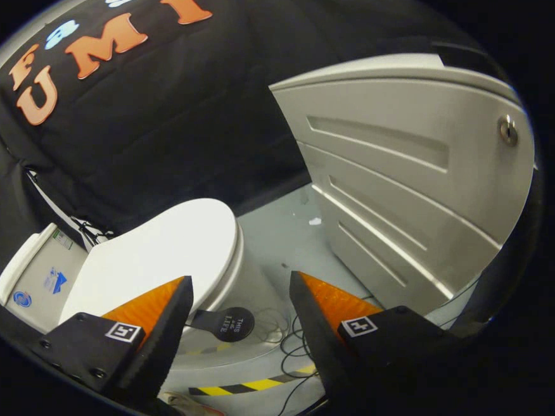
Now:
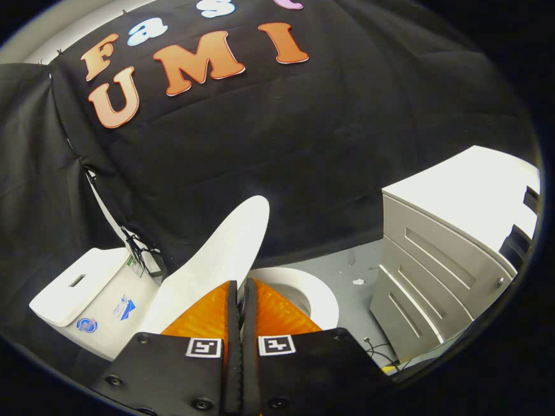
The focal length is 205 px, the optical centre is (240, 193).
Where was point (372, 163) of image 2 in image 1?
hidden
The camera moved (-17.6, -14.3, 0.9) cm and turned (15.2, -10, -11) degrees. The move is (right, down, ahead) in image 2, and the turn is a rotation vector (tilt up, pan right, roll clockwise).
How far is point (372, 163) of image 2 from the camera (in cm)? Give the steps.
In image 1: hidden, so can't triangulate
Estimated depth ≈ 88.2 cm
